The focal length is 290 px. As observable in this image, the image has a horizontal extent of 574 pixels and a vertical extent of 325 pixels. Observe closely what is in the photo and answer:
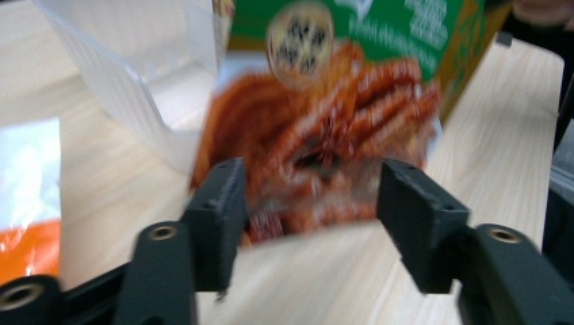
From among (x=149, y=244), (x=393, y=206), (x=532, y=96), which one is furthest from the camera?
(x=532, y=96)

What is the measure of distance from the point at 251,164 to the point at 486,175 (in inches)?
8.75

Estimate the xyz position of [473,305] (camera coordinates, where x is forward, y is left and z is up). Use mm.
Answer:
(67, -42, -33)

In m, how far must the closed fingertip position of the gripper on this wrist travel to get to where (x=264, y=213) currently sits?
0.07

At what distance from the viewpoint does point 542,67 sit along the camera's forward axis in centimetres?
40.3

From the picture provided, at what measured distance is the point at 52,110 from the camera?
0.25 meters

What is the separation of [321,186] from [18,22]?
396 millimetres

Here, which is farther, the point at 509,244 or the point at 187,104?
the point at 187,104

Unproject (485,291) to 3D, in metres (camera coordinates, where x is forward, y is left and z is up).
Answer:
(0.060, -0.041, -0.027)

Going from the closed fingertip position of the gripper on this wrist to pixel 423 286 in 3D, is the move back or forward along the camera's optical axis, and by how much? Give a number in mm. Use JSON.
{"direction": "back", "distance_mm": 35}

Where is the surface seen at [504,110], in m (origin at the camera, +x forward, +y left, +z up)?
(0.326, -0.242, 0.059)

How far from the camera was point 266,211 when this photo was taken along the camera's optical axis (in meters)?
0.17

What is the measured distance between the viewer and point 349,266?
190mm

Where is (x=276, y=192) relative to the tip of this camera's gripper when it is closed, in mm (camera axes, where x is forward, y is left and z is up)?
(51, 15, -9)

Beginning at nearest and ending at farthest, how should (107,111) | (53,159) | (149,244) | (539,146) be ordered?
(149,244)
(53,159)
(107,111)
(539,146)

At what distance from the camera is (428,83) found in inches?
6.35

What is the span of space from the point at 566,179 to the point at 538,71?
3.525 ft

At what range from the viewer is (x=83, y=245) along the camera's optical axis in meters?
0.18

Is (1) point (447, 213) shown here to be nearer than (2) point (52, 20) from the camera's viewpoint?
Yes

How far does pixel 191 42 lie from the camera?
0.30 metres

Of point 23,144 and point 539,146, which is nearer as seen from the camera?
point 23,144

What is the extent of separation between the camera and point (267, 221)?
6.96 inches

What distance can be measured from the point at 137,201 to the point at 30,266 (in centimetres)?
7.4

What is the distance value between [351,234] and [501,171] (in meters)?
0.17

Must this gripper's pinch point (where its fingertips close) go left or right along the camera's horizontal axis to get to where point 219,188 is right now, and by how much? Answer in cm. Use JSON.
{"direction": "left", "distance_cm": 2.8}

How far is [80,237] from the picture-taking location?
0.18 metres

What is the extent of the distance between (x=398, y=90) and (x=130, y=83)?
144mm
